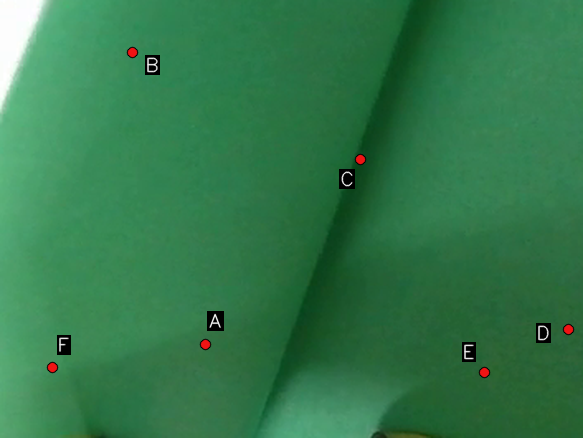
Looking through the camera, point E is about 8.2 cm away.
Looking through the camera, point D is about 7.8 cm away.
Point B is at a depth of 8.2 cm.
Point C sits 8.4 cm from the camera.
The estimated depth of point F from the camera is 9.0 cm.
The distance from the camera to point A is 9.2 cm.
